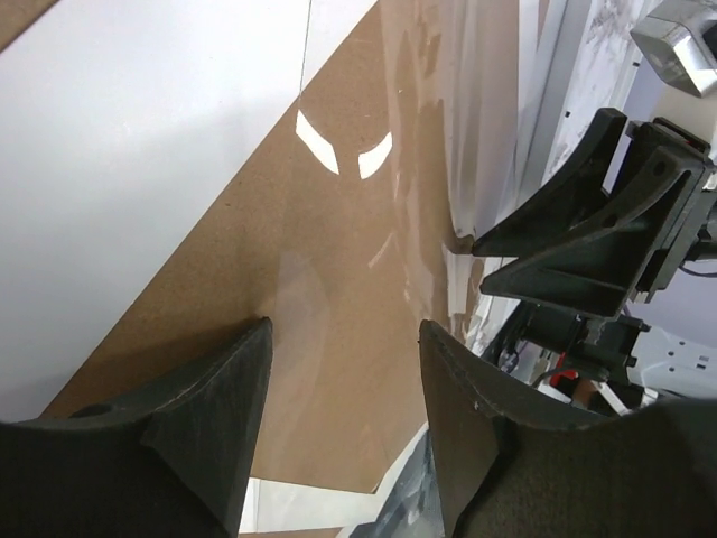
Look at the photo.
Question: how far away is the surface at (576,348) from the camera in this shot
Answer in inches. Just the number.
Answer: 22.1

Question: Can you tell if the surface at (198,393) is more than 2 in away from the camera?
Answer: yep

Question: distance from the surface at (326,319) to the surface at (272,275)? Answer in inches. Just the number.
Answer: 1.9

